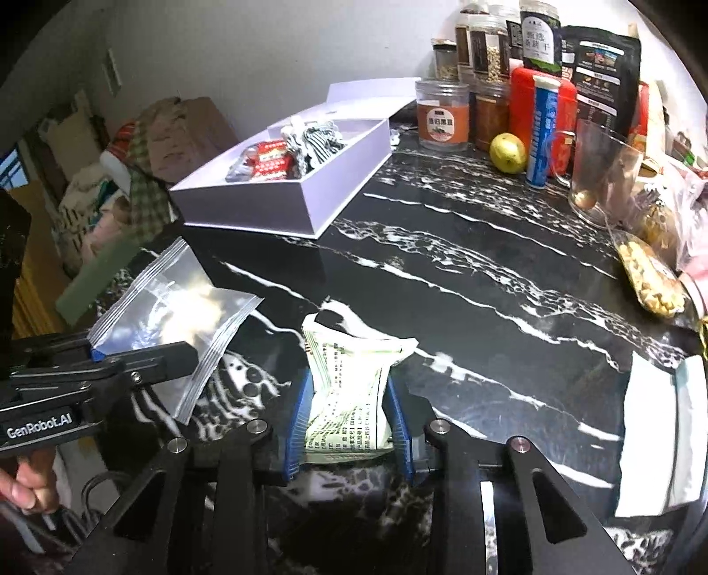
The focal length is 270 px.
Compute the depth of the black marble table @ (465, 283) in camera coordinates. Give it in mm. Not visible? Then just say 'none'.
Answer:
182 mm
For this photo, is point (429, 388) or point (418, 260) closer to the camera?
Answer:
point (429, 388)
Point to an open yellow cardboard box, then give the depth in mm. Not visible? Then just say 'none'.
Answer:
none
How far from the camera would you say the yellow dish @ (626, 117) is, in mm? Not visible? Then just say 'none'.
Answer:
none
